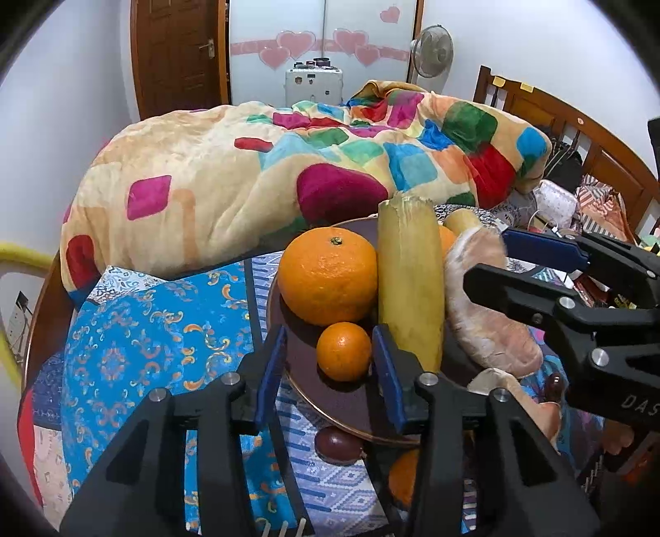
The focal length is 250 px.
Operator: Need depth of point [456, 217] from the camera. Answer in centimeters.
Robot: About 19.1 centimetres
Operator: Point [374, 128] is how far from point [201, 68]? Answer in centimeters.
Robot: About 209.2 centimetres
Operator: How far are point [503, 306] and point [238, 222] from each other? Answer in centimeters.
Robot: About 33.6 centimetres
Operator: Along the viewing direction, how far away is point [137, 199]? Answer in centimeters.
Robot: About 33.2 centimetres
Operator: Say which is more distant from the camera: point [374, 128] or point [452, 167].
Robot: Point [374, 128]
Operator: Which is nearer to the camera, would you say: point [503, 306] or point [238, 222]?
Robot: Point [503, 306]
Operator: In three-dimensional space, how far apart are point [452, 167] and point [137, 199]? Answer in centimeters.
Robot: About 61.9 centimetres
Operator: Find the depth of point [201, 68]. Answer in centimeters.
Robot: About 151.3 centimetres
